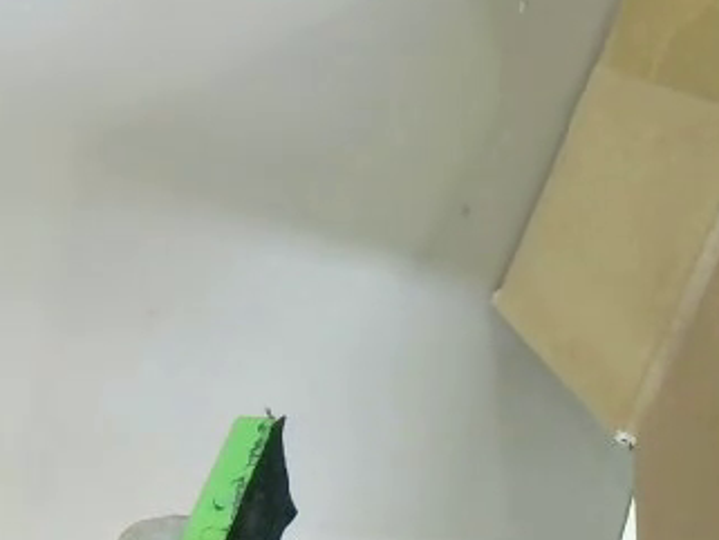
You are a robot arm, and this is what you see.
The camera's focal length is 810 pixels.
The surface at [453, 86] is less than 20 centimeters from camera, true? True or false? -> False
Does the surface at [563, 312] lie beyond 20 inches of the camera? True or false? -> False
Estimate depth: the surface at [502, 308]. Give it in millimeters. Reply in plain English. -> The surface at [502, 308] has a depth from the camera of 302 millimeters.
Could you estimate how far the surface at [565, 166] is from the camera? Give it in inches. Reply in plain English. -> Looking through the camera, the surface at [565, 166] is about 11.1 inches away.
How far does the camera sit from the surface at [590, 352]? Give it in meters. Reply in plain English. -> Seen from the camera, the surface at [590, 352] lies at a depth of 0.229 meters.
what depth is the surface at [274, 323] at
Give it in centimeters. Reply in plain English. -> The surface at [274, 323] is at a depth of 29.2 centimeters.
